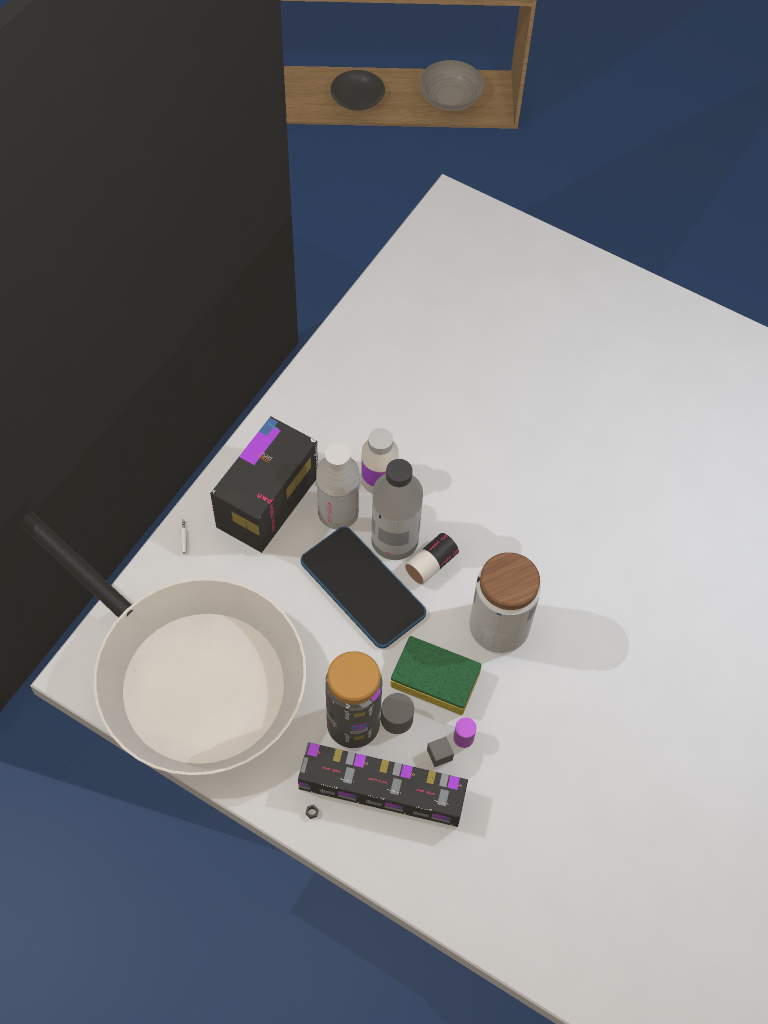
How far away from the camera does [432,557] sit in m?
1.621

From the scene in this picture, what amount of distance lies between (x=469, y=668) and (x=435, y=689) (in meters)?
0.048

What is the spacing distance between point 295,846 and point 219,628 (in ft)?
0.908

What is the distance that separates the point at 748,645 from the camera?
1.609 m

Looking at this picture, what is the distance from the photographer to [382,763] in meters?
1.488

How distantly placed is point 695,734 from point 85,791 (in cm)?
104.2

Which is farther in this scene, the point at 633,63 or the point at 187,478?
the point at 633,63

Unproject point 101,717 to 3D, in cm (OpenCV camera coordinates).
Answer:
(-31.4, 22.8, 149.9)

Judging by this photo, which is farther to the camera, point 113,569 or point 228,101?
point 113,569

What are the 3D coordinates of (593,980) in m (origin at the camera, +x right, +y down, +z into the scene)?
(0.220, 0.492, 1.416)

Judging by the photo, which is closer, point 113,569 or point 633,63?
point 113,569

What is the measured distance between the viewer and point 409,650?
1566 mm

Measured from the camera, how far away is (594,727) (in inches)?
61.18

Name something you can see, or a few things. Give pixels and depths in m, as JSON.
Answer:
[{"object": "cylinder", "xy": [397, 713], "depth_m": 1.521}, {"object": "sponge", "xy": [435, 675], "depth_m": 1.551}]

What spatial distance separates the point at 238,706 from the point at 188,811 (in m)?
0.651

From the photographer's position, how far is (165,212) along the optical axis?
1.896 m

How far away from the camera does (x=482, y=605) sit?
1.513 metres

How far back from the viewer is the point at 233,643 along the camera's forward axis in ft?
5.219
